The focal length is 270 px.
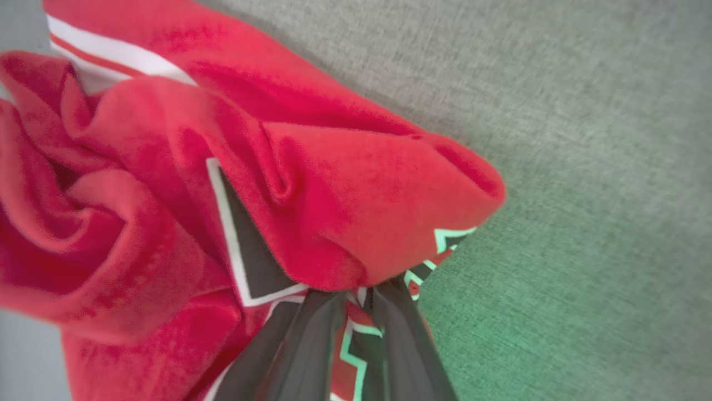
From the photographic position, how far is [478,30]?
8.7 centimetres

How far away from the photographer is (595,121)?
0.081 meters

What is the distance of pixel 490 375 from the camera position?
95 mm

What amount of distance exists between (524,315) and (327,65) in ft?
0.358

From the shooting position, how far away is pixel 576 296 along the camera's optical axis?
0.086 metres

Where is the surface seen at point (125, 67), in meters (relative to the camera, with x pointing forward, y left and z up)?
(0.096, 0.083, 0.048)

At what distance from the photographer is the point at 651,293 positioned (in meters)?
0.081

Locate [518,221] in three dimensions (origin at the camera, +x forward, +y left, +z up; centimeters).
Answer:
(8.8, -5.3, -0.7)

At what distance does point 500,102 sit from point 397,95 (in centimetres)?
3.3

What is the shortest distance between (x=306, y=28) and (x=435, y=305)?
110mm

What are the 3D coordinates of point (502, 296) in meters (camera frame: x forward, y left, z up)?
(0.091, -0.050, -0.032)

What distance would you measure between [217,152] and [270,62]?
3.4 centimetres

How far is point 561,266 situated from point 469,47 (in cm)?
7.6

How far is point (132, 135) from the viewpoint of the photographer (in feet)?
0.302

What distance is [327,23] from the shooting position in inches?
3.82

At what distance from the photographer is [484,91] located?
0.087 meters

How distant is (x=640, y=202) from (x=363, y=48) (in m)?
0.101

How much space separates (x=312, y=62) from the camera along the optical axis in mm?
99
